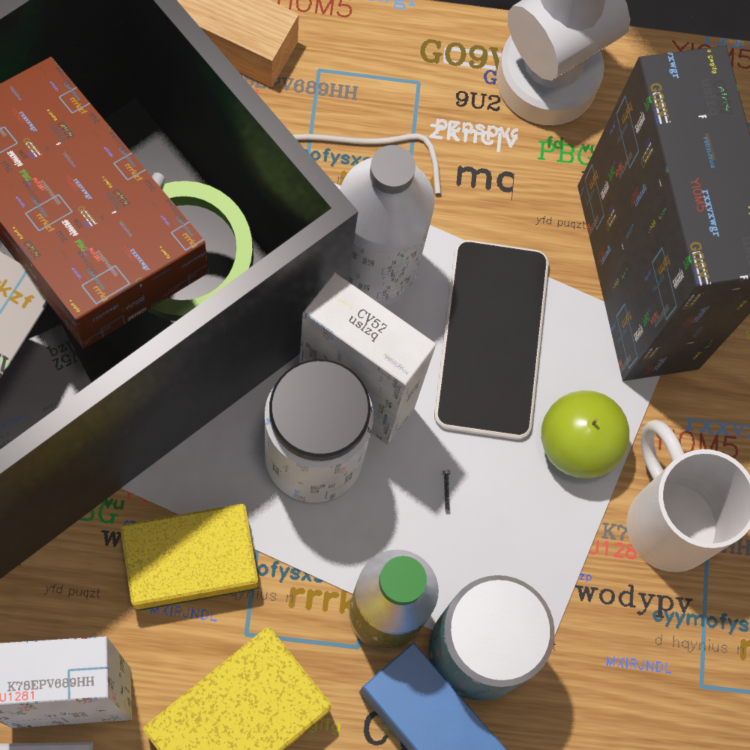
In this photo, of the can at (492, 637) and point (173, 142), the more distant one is point (173, 142).
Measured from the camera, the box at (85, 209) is 98.4 centimeters away.
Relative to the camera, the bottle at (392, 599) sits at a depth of 98.8 centimeters.
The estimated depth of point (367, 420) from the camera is 103.6 centimeters.
